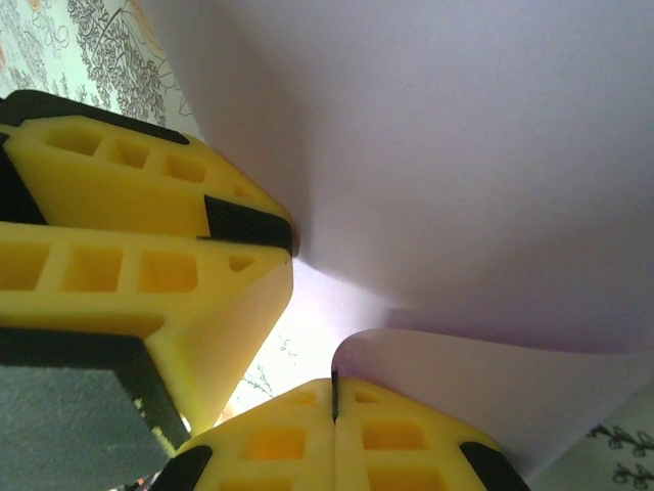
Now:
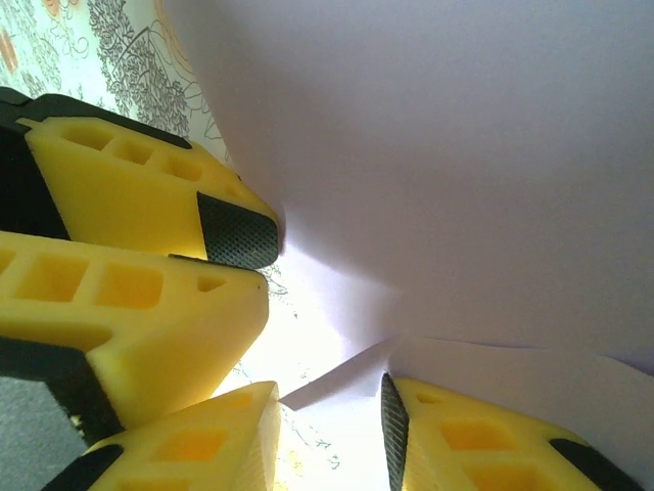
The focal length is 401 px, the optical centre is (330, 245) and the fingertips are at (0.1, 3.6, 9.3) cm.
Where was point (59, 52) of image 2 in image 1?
[42, 44]
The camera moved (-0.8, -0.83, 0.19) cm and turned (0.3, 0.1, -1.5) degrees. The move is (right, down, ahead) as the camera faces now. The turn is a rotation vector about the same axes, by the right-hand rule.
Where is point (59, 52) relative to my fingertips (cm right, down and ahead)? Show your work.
Match in image 1: (42, 44)
Lens distortion: small
Corrected for the turn = (42, 44) rotated by (-0.3, -0.1, 1.5) degrees = (47, 39)
Parallax in y = 39 − 52 = -13 px
Pixels from centre = 39 − 245 = -206 px
Depth = (focal length × move down − pixels from centre × move ahead) ÷ parallax = (401 × (-0.83) − (-206) × 0.19) ÷ (-13) = (-332.83 − (-39.14)) ÷ (-13) = -293.69 ÷ (-13) = 22.6 cm
Right of the camera ≈ -15.5 cm
Down from the camera ≈ -11.0 cm
From the fingertips = (right, down, depth) − fingertips = (-15.5, -11.0, 22.6) − (0.1, 3.6, 9.3) = (-15.6, -14.6, 13.3) cm
Between the fingers? no
